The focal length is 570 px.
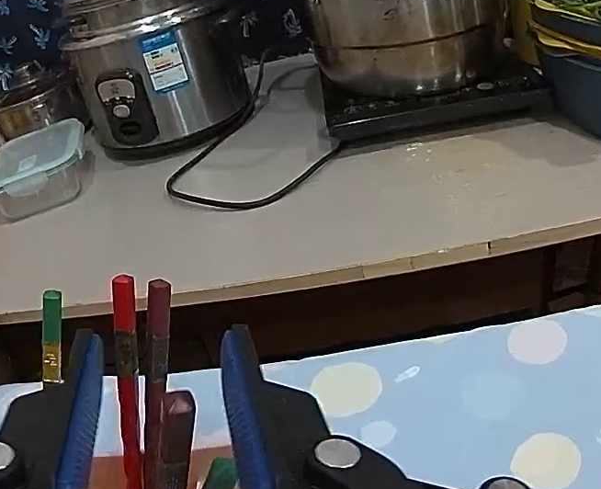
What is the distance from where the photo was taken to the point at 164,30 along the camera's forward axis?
2.229 ft

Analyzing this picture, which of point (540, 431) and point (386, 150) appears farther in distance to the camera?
point (386, 150)

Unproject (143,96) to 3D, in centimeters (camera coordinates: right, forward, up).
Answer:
(-20.1, 70.8, 19.4)

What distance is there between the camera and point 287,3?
0.96 metres

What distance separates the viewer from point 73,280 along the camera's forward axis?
559mm

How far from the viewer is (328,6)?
609mm

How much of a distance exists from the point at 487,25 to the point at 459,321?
343 mm

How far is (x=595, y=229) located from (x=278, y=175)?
0.36 metres

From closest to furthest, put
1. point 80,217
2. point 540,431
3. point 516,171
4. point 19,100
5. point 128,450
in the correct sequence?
1. point 128,450
2. point 540,431
3. point 516,171
4. point 80,217
5. point 19,100

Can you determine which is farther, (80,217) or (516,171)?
(80,217)

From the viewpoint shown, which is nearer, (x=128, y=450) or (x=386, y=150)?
(x=128, y=450)

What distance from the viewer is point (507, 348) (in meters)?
0.41

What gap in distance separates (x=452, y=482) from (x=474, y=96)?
17.56 inches

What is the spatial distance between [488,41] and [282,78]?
419 mm

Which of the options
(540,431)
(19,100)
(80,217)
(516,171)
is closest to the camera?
(540,431)

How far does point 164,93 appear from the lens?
0.71 meters

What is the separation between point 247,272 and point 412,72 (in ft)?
1.00

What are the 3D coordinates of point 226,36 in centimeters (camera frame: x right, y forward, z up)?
(-9.5, 75.3, 28.9)

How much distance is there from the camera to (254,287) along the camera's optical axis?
50.4 centimetres

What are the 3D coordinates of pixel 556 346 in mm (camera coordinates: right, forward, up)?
(200, 402, -78)

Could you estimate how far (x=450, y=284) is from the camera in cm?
61.4

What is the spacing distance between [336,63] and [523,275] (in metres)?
0.34

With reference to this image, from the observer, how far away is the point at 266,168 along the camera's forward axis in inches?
26.83
